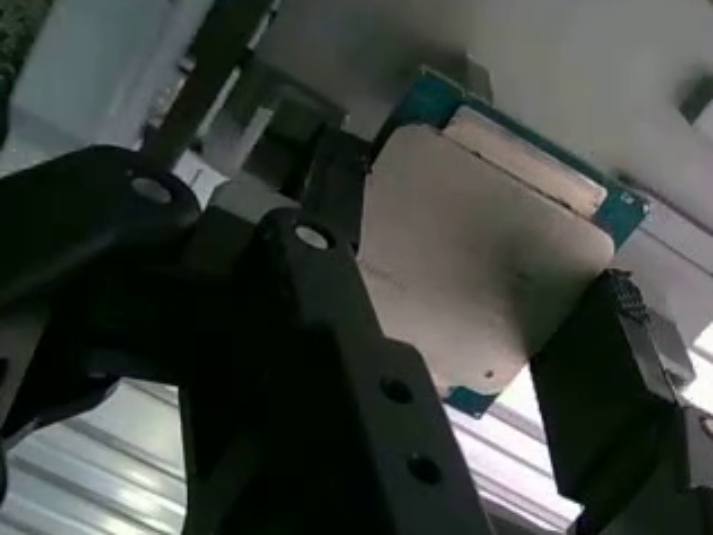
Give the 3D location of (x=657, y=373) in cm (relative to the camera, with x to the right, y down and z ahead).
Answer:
(4.5, 1.6, 13.2)

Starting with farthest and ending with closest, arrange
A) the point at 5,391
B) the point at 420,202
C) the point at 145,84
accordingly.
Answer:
1. the point at 145,84
2. the point at 420,202
3. the point at 5,391

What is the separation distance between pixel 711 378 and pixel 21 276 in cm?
35.7

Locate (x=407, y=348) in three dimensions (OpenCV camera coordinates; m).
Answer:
(0.006, 0.009, 0.096)

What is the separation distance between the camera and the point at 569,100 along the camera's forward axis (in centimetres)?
32.2

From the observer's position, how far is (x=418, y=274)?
152 millimetres

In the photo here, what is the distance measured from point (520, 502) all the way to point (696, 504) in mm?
344

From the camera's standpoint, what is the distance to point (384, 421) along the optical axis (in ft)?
0.269

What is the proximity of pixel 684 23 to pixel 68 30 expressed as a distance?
0.225 metres

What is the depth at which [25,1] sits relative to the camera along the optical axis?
12.30 inches

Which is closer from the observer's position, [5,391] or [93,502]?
[5,391]

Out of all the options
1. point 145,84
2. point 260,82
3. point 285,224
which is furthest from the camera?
point 260,82

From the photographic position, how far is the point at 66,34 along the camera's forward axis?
0.521 feet

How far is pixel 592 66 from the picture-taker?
12.41 inches

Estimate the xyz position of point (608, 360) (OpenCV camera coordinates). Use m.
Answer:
(0.040, 0.015, 0.140)

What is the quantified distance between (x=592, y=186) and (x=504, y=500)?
0.313 m

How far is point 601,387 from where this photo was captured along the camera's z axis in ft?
0.452

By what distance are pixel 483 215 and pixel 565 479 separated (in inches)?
1.73

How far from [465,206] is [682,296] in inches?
9.58

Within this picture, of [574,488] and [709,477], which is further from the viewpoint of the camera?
[574,488]

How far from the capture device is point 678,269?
349 millimetres

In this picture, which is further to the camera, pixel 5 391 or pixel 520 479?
pixel 520 479

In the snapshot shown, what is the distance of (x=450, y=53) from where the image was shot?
316 millimetres
